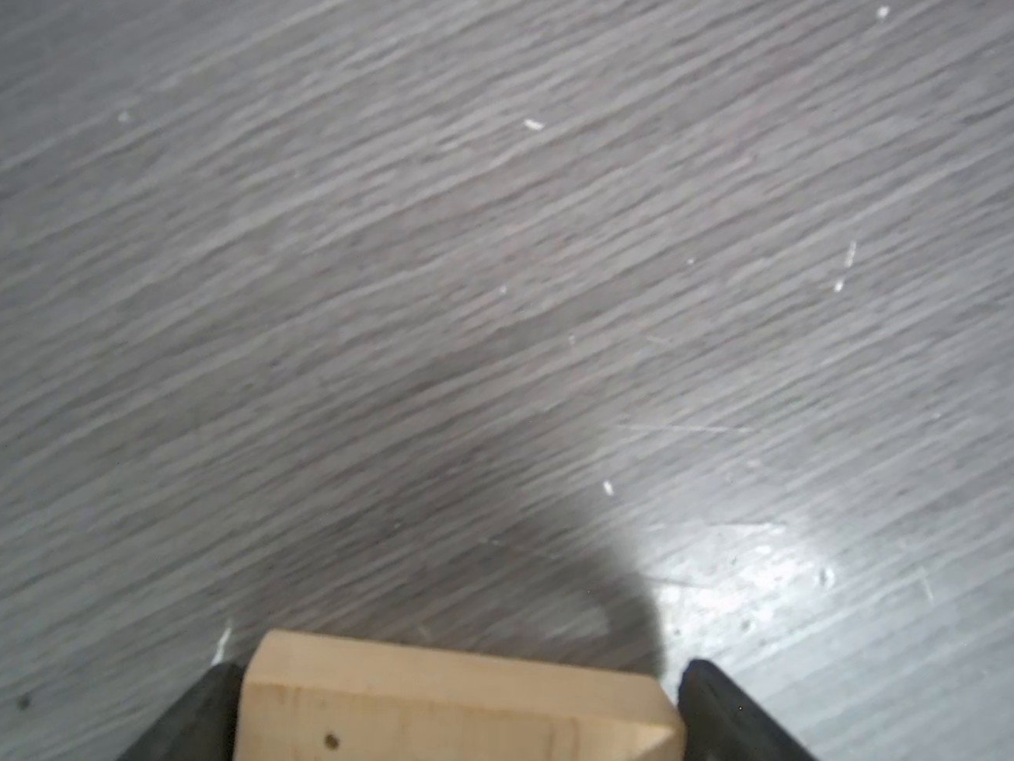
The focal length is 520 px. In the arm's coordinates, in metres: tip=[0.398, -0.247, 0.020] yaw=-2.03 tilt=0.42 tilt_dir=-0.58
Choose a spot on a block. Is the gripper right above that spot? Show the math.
Block: at (394, 742)
Where the gripper would land: (448, 699)
Offset right in the image ≈ -0.010 m
Offset up in the image ≈ 0.002 m
Image right, in the arm's axes = (cos(yaw), sin(yaw)) = (cos(-2.03), sin(-2.03)) = (-0.443, -0.896)
Image up, in the arm's axes = (-sin(yaw), cos(yaw)) = (0.896, -0.443)
Move = offset right × image right + offset up × image up = -0.010 × (-0.443, -0.896) + 0.002 × (0.896, -0.443) = (0.006, 0.008) m
Goal = tip + move = (0.398, -0.247) + (0.006, 0.008) = (0.404, -0.239) m
Distance to move = √(0.006² + 0.008²) = 0.010 m
Lined up (within 0.02 m)? 0.010 < 0.02, so yes
